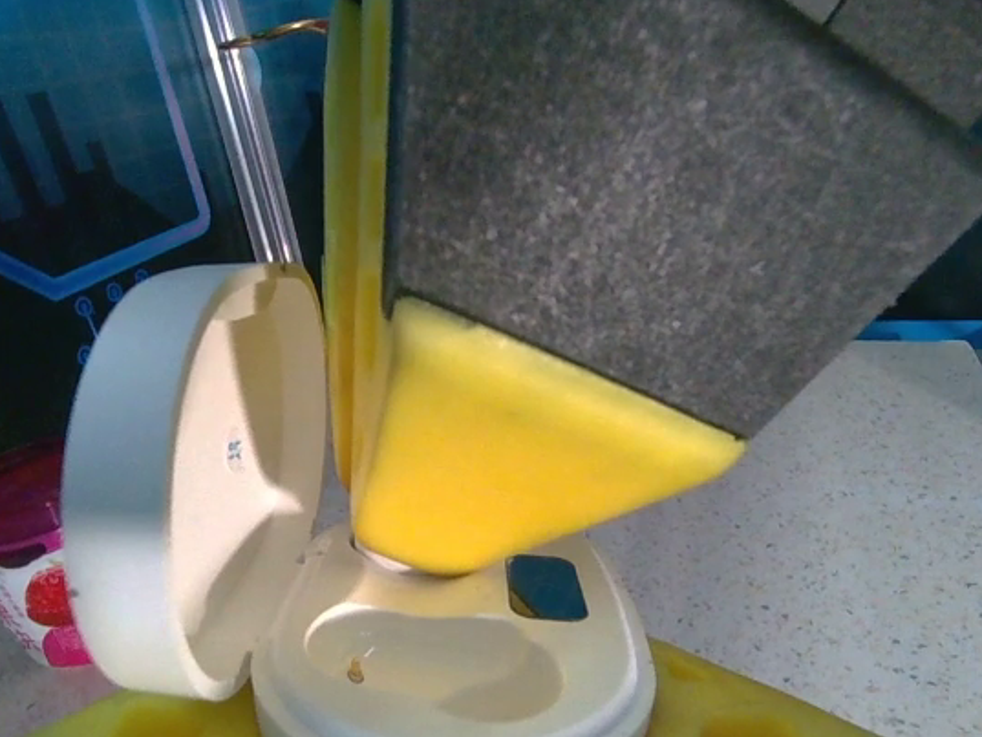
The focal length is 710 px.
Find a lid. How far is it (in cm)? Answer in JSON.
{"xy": [198, 417], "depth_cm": 7.1}
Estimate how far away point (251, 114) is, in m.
0.758
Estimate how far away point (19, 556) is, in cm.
34.9
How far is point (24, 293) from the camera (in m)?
0.573
